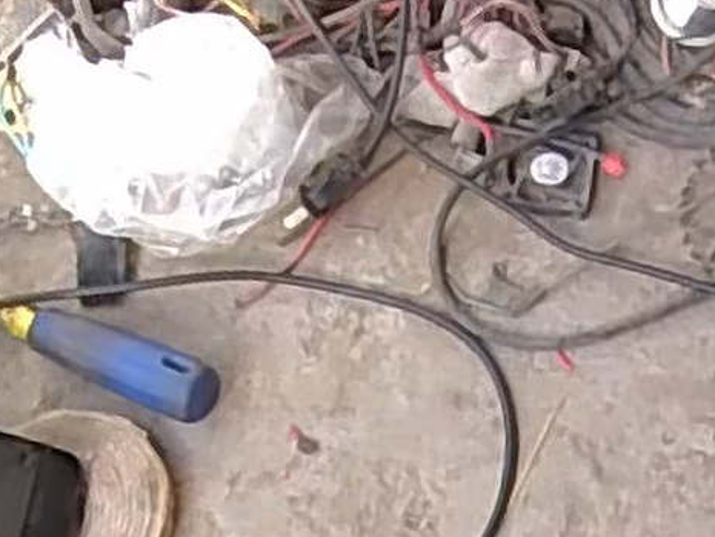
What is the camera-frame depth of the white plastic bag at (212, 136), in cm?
67.4
